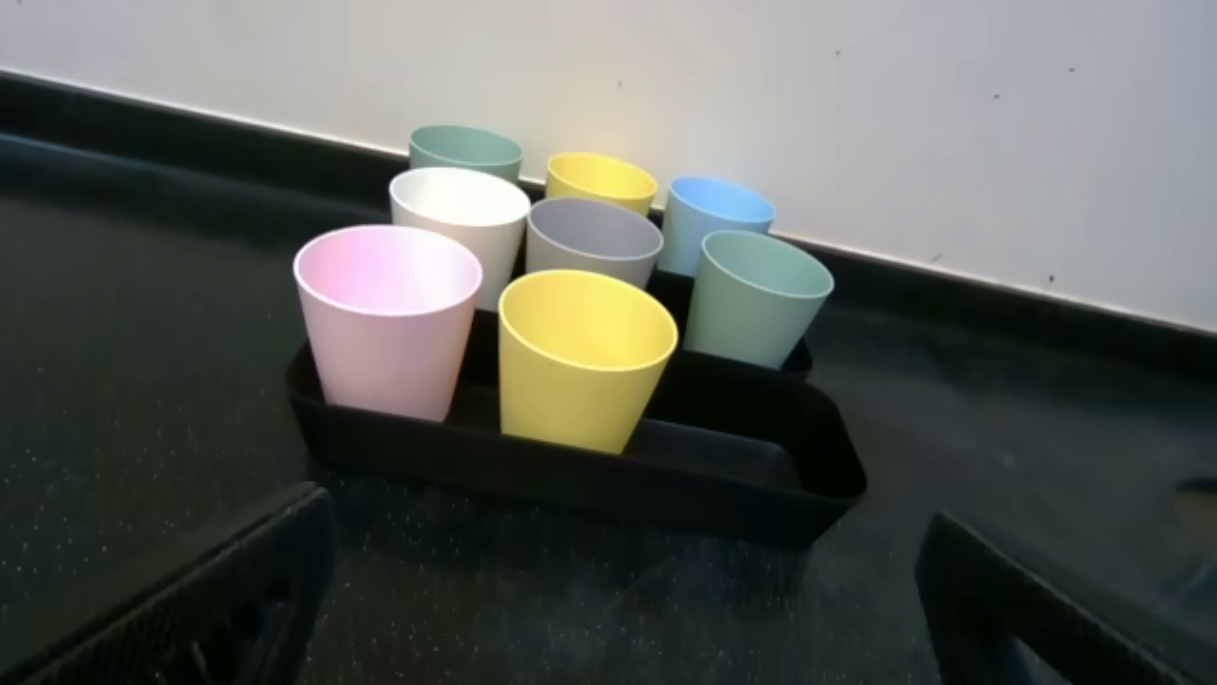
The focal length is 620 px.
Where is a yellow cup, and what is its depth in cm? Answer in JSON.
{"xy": [584, 326], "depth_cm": 29.3}
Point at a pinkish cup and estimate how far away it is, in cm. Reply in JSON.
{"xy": [386, 276], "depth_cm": 28.1}
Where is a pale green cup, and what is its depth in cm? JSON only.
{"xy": [784, 276], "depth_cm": 37.0}
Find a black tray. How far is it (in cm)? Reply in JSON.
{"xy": [763, 448], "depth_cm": 34.6}
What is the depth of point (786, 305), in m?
0.321
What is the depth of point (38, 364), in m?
0.295
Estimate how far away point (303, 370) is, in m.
0.270
